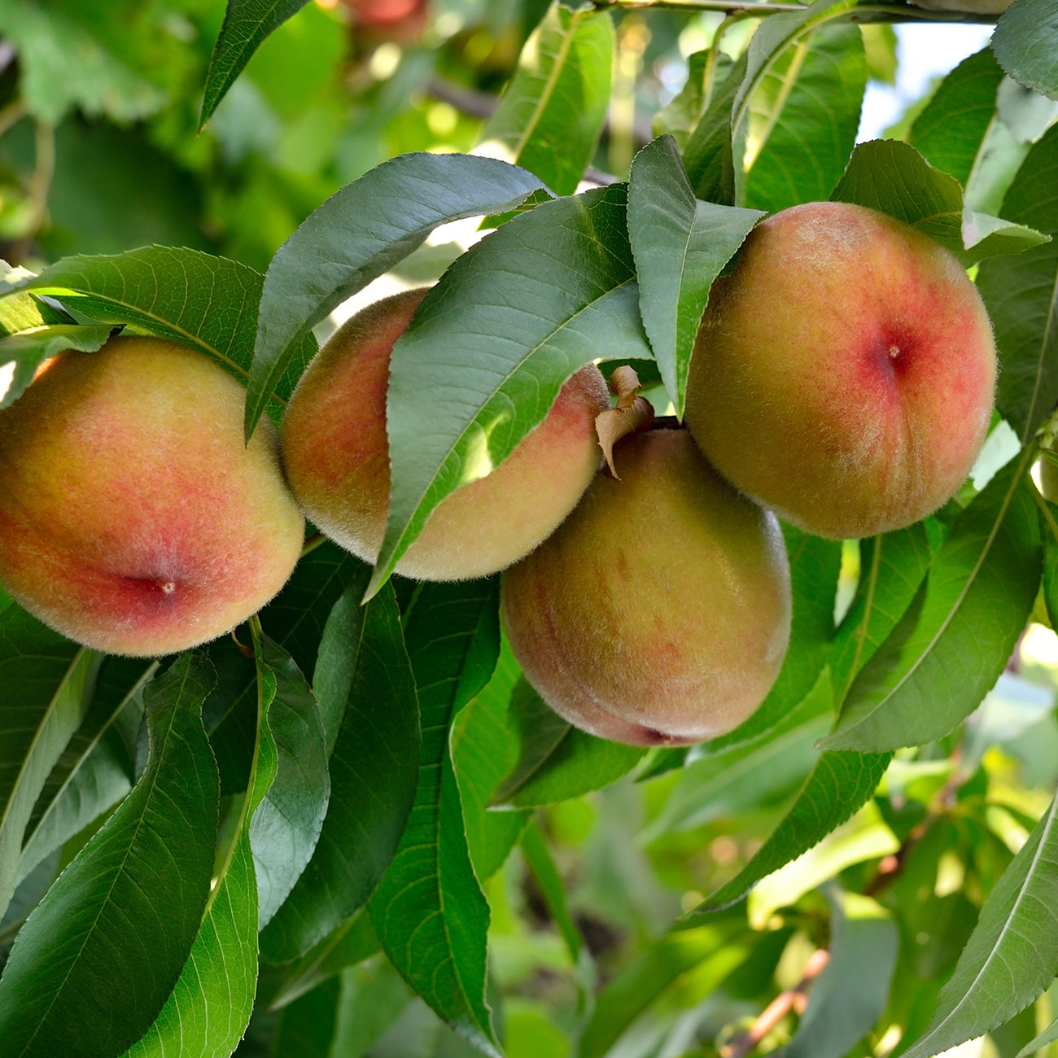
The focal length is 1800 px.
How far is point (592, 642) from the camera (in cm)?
40.3
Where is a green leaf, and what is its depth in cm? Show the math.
Position in the image: (503, 347)
Edge pixels: (369, 588), (623, 189)
Size in pixels = sqrt((623 - 369)^2 + (588 - 189)^2) = 473 px
Physical size: about 9.4 cm
Distance = focal length * physical size / size in pixels = 1800 * 9.4 / 473 = 35.8 cm
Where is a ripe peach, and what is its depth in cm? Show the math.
Position in the image: (842, 370)
Edge pixels: (826, 202), (858, 535)
Size in pixels = sqrt((858 - 826)^2 + (535 - 202)^2) = 335 px
Physical size: about 7.0 cm
Distance = focal length * physical size / size in pixels = 1800 * 7.0 / 335 = 37.6 cm
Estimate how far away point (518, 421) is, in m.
0.347
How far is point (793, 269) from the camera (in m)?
0.375
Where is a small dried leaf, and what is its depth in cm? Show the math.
Position in the image: (623, 413)
Edge pixels: (610, 473), (634, 369)
Size in pixels = sqrt((634 - 610)^2 + (473 - 369)^2) = 107 px
Physical size: about 2.4 cm
Distance = focal length * physical size / size in pixels = 1800 * 2.4 / 107 = 40.4 cm
